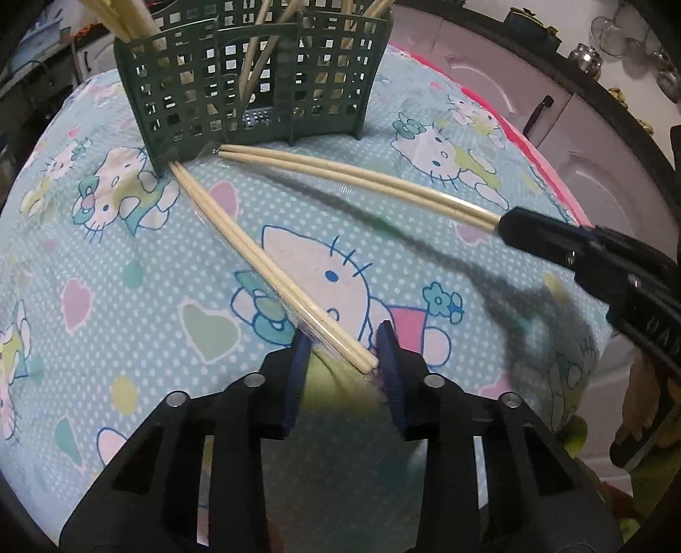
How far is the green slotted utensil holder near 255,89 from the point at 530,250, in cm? They're about 19.5 centimeters apart.
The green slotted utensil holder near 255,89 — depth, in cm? The camera is 14.5 centimeters from the green slotted utensil holder near 255,89.
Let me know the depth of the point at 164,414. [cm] It's roughly 5.6 centimeters from the lens.
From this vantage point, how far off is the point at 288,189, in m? Maybe 0.158 meters.
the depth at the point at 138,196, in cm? Its depth is about 13.7 centimeters.
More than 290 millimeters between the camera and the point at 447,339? nope
